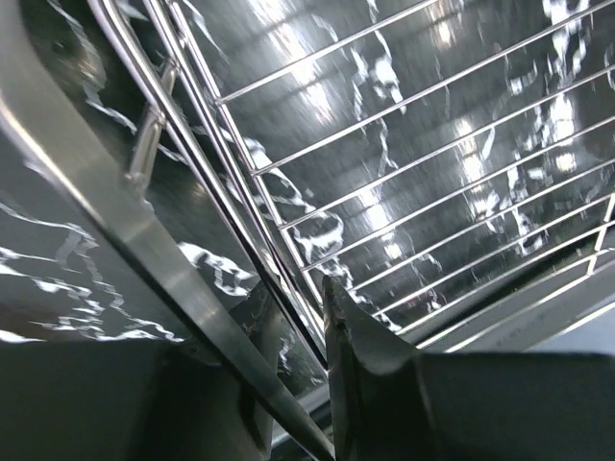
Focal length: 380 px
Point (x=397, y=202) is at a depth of 0.21 m.
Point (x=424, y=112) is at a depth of 0.18 m.
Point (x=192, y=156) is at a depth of 0.15 m.
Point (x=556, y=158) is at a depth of 0.24 m.
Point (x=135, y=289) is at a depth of 0.18 m.
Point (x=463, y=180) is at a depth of 0.22 m.
